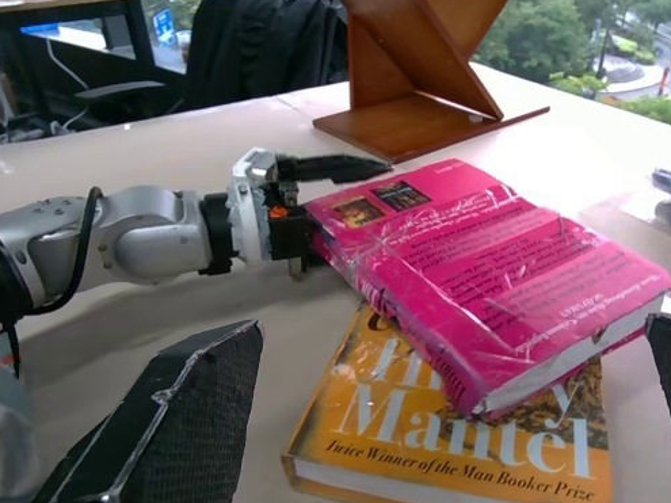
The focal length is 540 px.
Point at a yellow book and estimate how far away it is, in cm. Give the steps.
Position in the image: (453, 457)
Edge pixels: (316, 394), (609, 462)
Apparent size = √((609 − 316)² + (462 − 394)²) = 301 px
Physical size ≈ 15.1 cm
Depth = focal length × physical size ÷ apparent size = 540 × 15.1 ÷ 301 = 27.1 cm
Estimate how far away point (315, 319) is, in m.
0.37
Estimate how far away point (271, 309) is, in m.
0.38
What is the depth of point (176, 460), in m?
0.07
